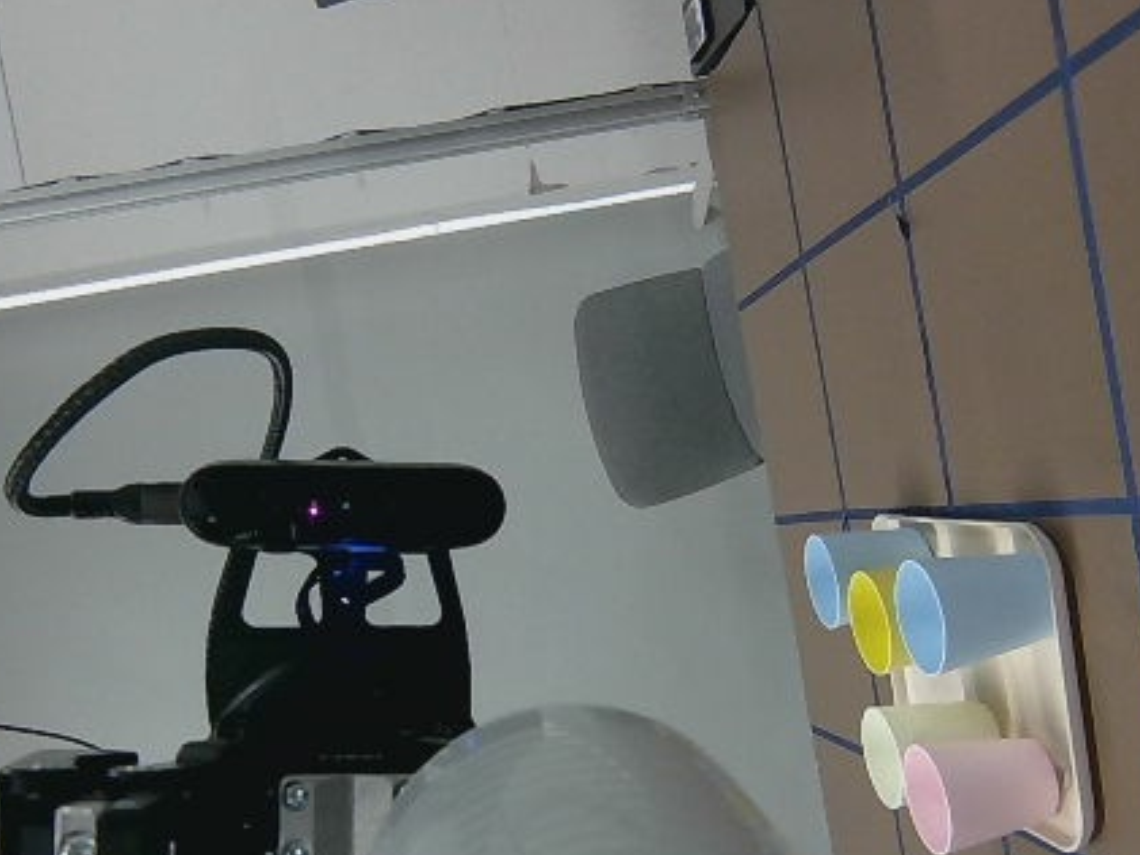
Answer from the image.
[INFO] the cup near [973, 794] breadth: 65 mm.
[INFO] distance the white tray near [1027, 685] to the cup near [973, 794]: 91 mm.
[INFO] the cup near [973, 794] end-to-end length: 99 mm.
[INFO] viewer distance to the cup near [973, 794]: 825 mm.
